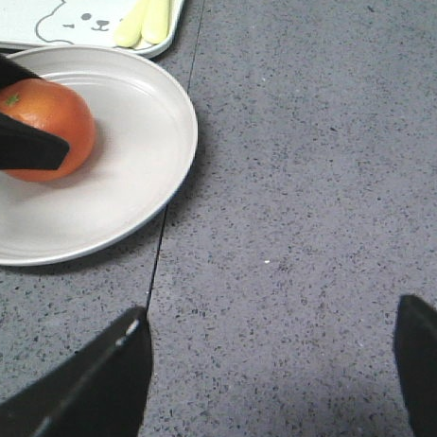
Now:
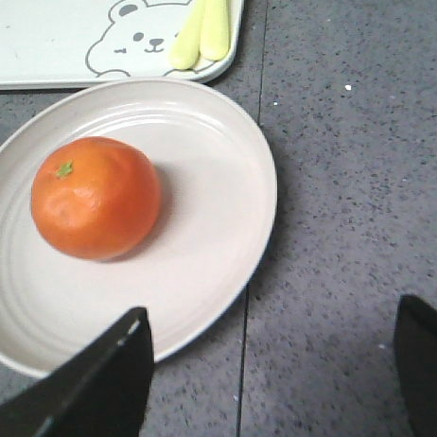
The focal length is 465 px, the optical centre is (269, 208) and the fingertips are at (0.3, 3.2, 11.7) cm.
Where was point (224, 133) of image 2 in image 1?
[157, 99]
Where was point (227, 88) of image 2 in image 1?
[163, 66]
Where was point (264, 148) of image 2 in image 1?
[191, 112]
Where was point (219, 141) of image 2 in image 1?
[152, 105]
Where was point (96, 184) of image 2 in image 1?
[40, 112]
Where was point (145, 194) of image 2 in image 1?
[82, 129]
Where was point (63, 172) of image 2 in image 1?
[12, 100]
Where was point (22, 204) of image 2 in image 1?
out of view
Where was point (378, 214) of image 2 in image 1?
[276, 172]
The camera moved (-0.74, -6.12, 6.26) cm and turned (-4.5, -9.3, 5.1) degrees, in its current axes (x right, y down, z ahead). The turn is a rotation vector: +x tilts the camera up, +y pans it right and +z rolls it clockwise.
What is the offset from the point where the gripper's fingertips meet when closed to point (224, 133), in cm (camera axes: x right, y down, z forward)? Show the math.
In image 1: (157, 99)
Lens distortion: small
Corrected for the turn = (157, 99) rotated by (4.5, 9.3, -5.1) degrees = (222, 70)
Shift in y = 70 − 133 = -63 px
Pixels from centre = 70 − 208 = -138 px
Depth = (focal length × move down − pixels from centre × move ahead) / shift = (465 × (-6.12) − (-138) × 6.26) / (-63) = (-2845.8 − (-863.88)) / (-63) = -1981.92 / (-63) = 31.5 cm
Right of the camera = (x − centre x) × depth / focal length = (224 − 269) × 31.5 / 465 = -3.0 cm
Down from the camera = (y − centre y) × depth / focal length = (133 − 208) × 31.5 / 465 = -5.1 cm
From the fingertips = (right, down, depth) − fingertips = (-3.0, -5.1, 31.5) − (0.3, 3.2, 11.7) = (-3.3, -8.3, 19.8) cm
Between the fingers? no
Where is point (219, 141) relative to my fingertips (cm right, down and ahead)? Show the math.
In image 1: (152, 105)
Lens distortion: small
Corrected for the turn = (152, 105) rotated by (4.5, 9.3, -5.1) degrees = (218, 77)
Shift in y = 77 − 141 = -64 px
Pixels from centre = 77 − 208 = -131 px
Depth = (focal length × move down − pixels from centre × move ahead) / shift = (465 × (-6.12) − (-131) × 6.26) / (-64) = (-2845.8 − (-820.06)) / (-64) = -2025.74 / (-64) = 31.7 cm
Right of the camera = (x − centre x) × depth / focal length = (219 − 269) × 31.7 / 465 = -3.4 cm
Down from the camera = (y − centre y) × depth / focal length = (141 − 208) × 31.7 / 465 = -4.6 cm
From the fingertips = (right, down, depth) − fingertips = (-3.4, -4.6, 31.7) − (0.3, 3.2, 11.7) = (-3.7, -7.8, 20.0) cm
Between the fingers? no
